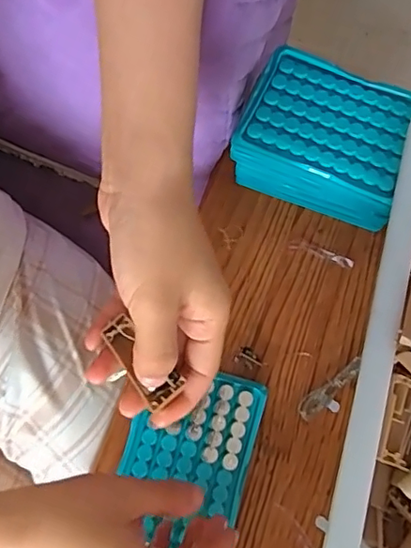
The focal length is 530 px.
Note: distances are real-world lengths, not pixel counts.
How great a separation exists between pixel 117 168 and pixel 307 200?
9.18 inches

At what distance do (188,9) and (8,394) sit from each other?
1.091 ft

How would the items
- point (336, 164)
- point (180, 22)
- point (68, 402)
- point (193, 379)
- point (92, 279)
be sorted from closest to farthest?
point (180, 22), point (193, 379), point (336, 164), point (68, 402), point (92, 279)

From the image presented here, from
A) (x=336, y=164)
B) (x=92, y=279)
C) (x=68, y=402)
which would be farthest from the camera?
(x=92, y=279)

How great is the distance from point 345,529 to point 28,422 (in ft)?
0.840

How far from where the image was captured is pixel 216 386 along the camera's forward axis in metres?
0.426

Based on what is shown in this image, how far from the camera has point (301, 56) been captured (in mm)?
406

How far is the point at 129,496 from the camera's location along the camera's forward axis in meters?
0.330

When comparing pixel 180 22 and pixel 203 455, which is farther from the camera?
pixel 203 455

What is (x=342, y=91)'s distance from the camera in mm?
398

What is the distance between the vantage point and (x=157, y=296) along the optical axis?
0.787 feet

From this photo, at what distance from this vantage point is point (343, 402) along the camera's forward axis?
0.440 metres

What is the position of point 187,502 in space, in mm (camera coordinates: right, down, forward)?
(-11, 137, 341)

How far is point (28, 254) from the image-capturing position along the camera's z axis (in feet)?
1.558

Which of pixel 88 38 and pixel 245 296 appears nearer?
pixel 88 38

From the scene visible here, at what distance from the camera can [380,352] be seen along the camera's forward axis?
323 millimetres

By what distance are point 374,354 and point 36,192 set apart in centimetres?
40.3

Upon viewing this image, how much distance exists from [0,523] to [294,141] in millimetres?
307

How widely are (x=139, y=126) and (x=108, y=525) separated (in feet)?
0.733

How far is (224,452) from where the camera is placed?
0.418 m

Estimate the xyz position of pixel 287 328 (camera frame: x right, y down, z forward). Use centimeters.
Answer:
(6.9, 4.4, 45.5)

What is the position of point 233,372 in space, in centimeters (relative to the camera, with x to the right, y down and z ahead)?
(2.3, 7.7, 44.2)

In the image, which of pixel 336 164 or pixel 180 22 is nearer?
pixel 180 22
